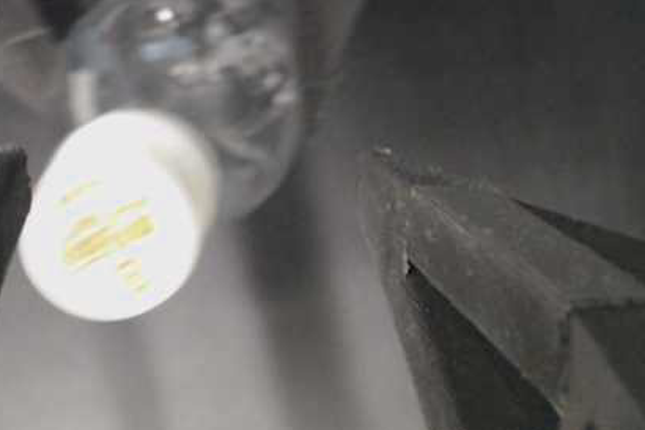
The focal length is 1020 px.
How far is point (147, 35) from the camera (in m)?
0.241
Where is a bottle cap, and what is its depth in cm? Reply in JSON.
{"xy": [123, 210], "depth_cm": 17.8}
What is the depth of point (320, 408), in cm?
40.8
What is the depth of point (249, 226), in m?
0.392
